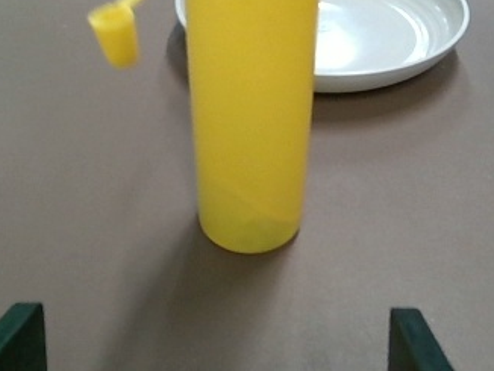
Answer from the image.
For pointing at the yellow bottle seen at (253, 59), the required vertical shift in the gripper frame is up.
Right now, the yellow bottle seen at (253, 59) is 3 inches from the gripper tips.
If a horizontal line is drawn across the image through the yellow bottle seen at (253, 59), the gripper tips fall below it.
